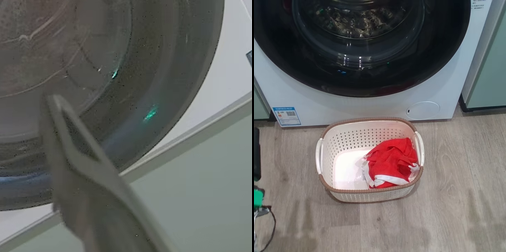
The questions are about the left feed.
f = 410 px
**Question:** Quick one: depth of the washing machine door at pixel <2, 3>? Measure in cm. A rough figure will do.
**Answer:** 45 centimetres

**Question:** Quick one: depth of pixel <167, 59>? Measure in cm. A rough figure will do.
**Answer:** 53 centimetres

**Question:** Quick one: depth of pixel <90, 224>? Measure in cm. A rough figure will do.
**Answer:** 9 centimetres

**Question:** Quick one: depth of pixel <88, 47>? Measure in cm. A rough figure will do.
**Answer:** 52 centimetres

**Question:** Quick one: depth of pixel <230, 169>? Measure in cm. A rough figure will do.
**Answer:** 76 centimetres

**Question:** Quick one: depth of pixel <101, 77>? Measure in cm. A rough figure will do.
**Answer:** 55 centimetres

